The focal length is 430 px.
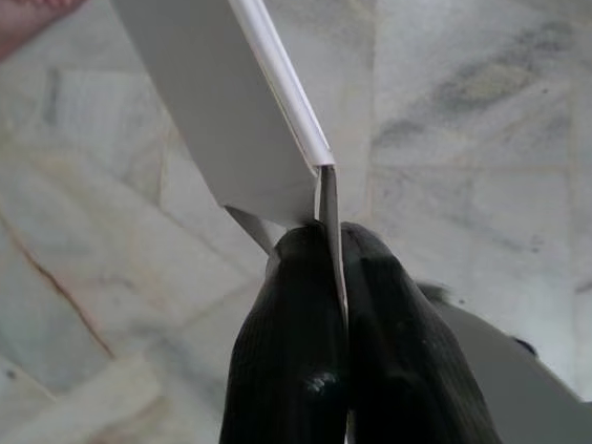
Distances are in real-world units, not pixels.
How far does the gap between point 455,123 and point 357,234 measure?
666 mm

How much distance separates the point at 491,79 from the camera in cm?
68.4

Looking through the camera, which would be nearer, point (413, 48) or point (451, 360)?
point (451, 360)

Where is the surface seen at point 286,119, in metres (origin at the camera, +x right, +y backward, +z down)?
(-0.002, -0.073, -0.018)

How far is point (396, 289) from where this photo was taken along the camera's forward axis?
0.066m

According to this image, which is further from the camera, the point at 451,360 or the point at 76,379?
the point at 76,379

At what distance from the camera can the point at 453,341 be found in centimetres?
6.4

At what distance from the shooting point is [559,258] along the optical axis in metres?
0.663

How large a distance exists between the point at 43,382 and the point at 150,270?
0.240 meters

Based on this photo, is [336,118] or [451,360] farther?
[336,118]

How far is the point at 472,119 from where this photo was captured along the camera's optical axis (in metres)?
0.677

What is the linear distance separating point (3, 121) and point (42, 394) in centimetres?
47.9

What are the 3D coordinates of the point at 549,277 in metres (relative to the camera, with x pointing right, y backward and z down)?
(0.390, -0.659, 0.085)

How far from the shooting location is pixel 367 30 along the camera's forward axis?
2.251 feet

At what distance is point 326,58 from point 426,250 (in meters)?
0.342

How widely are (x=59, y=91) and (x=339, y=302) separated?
2.664 ft

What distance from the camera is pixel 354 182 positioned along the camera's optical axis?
66.3 cm

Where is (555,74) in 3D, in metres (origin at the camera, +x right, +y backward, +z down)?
(0.425, -0.690, -0.242)

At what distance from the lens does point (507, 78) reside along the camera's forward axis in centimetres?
68.5

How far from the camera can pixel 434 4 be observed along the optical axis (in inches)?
27.31

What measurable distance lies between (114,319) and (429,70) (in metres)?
0.633
